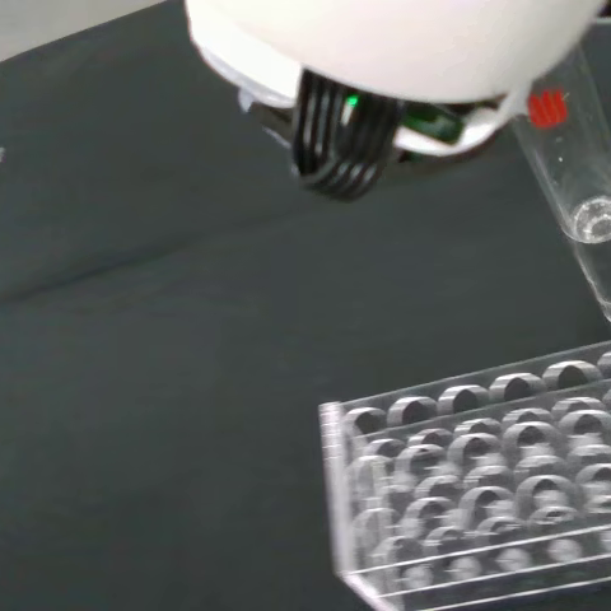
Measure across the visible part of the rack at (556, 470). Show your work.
Physical size: about 10.4 cm
Edge pixels: (533, 360), (575, 587)
Apparent size = sqrt((575 - 533)^2 + (587 - 360)^2) = 231 px
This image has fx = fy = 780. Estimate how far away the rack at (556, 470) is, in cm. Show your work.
Distance from the camera = focal length * physical size / apparent size = 780 * 10.4 / 231 = 35.1 cm
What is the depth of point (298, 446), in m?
0.440
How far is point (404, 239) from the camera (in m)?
0.500
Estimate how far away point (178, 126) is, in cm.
64.1
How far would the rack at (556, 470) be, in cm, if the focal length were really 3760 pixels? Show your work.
Distance from the camera = focal length * physical size / apparent size = 3760 * 10.4 / 231 = 169.3 cm
